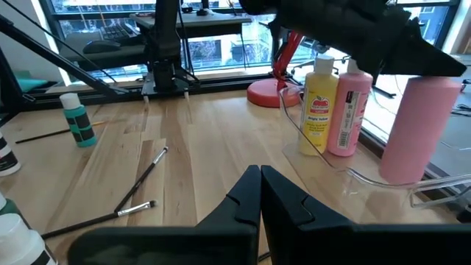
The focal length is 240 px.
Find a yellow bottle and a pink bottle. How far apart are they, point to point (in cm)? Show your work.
Yellow bottle: at (318, 108), depth ~ 37.3 cm
Pink bottle: at (418, 126), depth ~ 26.7 cm
Gap in the image plane ~ 8.5 cm
Depth gap = 37.3 - 26.7 = 10.6 cm
Straight-line distance = sqrt(gap in the image plane**2 + depth gap**2) = sqrt(8.5**2 + 10.6**2) = 13.6 cm
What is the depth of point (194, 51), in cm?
337.3
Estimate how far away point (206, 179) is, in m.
0.371
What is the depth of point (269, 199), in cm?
8.1
